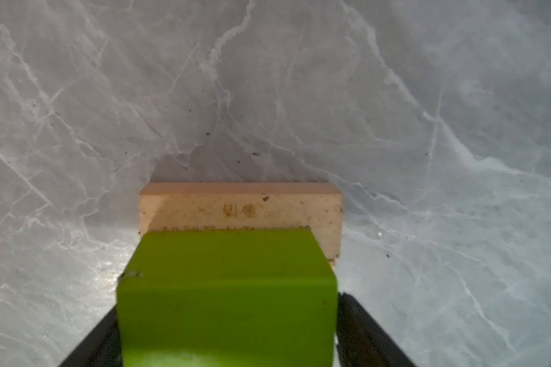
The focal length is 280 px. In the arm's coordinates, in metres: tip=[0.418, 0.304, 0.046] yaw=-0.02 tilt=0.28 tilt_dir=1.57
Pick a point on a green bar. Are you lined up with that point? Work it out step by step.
Green bar: pixel (228, 298)
Spot straight below the gripper: (234, 310)
Offset right in the image ≈ -0.002 m
Offset up in the image ≈ 0.015 m
Image right, in the arm's axes = (cos(yaw), sin(yaw)) = (cos(-0.02), sin(-0.02)) = (1.000, -0.020)
Image up, in the arm's axes = (-sin(yaw), cos(yaw)) = (0.020, 1.000)
Move = offset right × image right + offset up × image up = -0.002 × (1.000, -0.020) + 0.015 × (0.020, 1.000) = (-0.002, 0.015) m
New position = tip + move = (0.418, 0.304) + (-0.002, 0.015) = (0.416, 0.319) m
Distance to move = √((-0.002)² + 0.015²) = 0.015 m
Lined up (within 0.02 m)? 0.015 < 0.02, so yes
